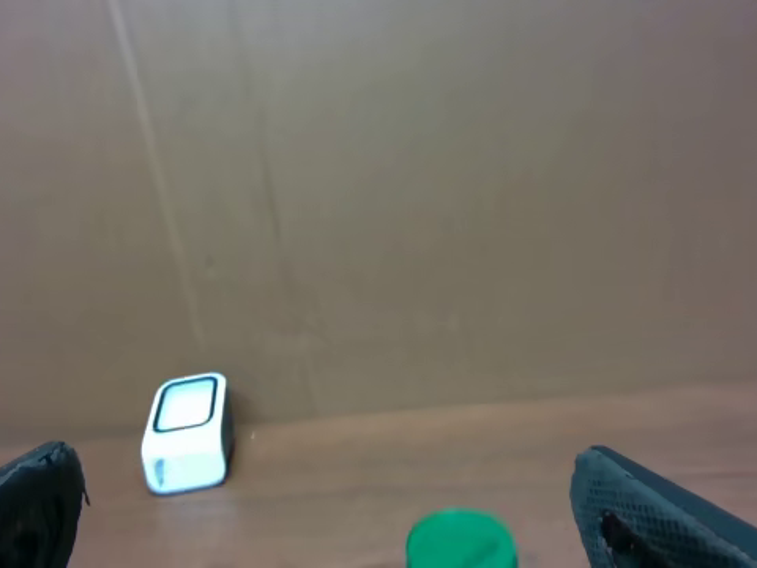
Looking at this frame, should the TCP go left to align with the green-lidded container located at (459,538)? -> No.
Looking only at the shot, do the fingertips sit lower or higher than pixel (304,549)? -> Higher.
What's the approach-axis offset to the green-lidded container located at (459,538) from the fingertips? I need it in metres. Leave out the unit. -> 0.145
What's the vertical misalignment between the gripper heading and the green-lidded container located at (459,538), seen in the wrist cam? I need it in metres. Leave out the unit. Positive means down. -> 0.199
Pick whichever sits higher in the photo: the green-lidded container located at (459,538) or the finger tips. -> The finger tips.
